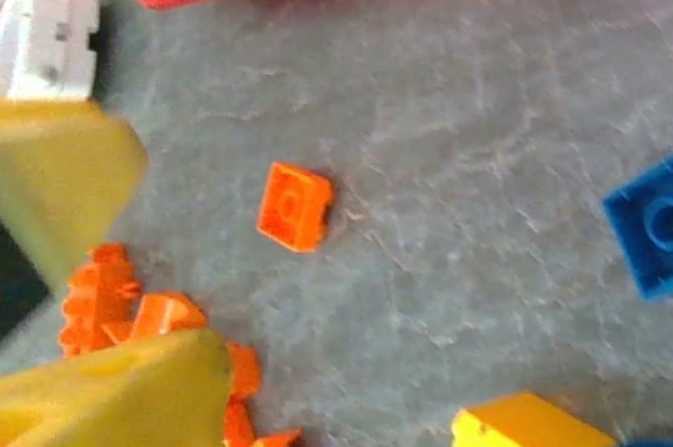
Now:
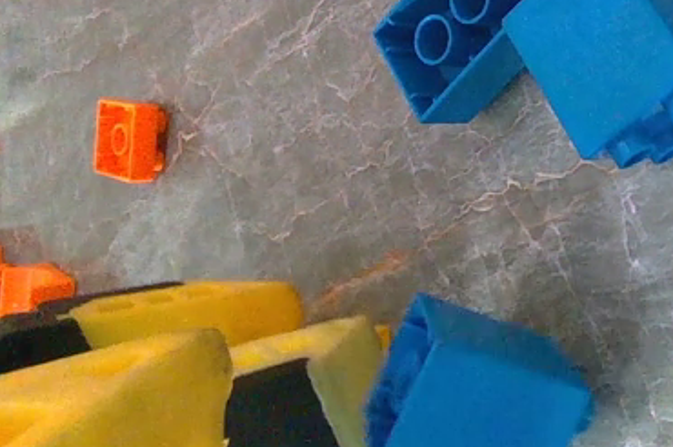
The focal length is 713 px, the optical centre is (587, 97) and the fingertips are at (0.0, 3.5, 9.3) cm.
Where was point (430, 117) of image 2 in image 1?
[652, 295]
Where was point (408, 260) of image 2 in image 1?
[582, 404]
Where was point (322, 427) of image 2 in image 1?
out of view
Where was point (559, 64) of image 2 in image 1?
out of view
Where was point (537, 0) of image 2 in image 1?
out of view
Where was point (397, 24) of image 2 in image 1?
[630, 198]
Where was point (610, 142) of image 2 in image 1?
out of view
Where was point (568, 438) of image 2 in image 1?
out of view
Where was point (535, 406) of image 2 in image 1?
out of view
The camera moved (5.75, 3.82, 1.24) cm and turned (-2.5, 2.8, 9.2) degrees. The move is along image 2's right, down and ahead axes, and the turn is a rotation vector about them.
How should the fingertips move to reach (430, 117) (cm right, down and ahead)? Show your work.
Same point in image 1: (652, 295)
Lens distortion: small
Without the rotation = (652, 295) rotated by (2.5, -2.8, -9.2) degrees = (644, 251)
Parallax in x = 644 - 430 = 214 px
Pixels from centre = 644 - 587 = 57 px
Depth = (focal length × move right - pixels from centre × move ahead) / parallax = (713 × 5.75 - 57 × 1.24) / 214 = (4099.75 - 70.68) / 214 = 4029.07 / 214 = 18.8 cm
Right of the camera = (x - centre x) × depth / focal length = (430 - 587) × 18.8 / 713 = -4.1 cm
Down from the camera = (y - centre y) × depth / focal length = (117 - 97) × 18.8 / 713 = 0.5 cm
Offset = (right, down, depth) - fingertips = (-4.1, 0.5, 18.8) - (0.0, 3.5, 9.3) = (-4.1, -3.0, 9.5) cm
Between the fingers? no
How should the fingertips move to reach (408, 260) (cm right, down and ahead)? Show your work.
Same point in image 1: (582, 404)
Lens distortion: small
Without the rotation = (582, 404) rotated by (2.5, -2.8, -9.2) degrees = (594, 368)
Parallax in x = 594 - 408 = 186 px
Pixels from centre = 594 - 587 = 7 px
Depth = (focal length × move right - pixels from centre × move ahead) / parallax = (713 × 5.75 - 7 × 1.24) / 186 = (4099.75 - 8.68) / 186 = 4091.07 / 186 = 22.0 cm
Right of the camera = (x - centre x) × depth / focal length = (408 - 587) × 22.0 / 713 = -5.5 cm
Down from the camera = (y - centre y) × depth / focal length = (260 - 97) × 22.0 / 713 = 5.0 cm
Offset = (right, down, depth) - fingertips = (-5.5, 5.0, 22.0) - (0.0, 3.5, 9.3) = (-5.5, 1.5, 12.7) cm
Between the fingers? no
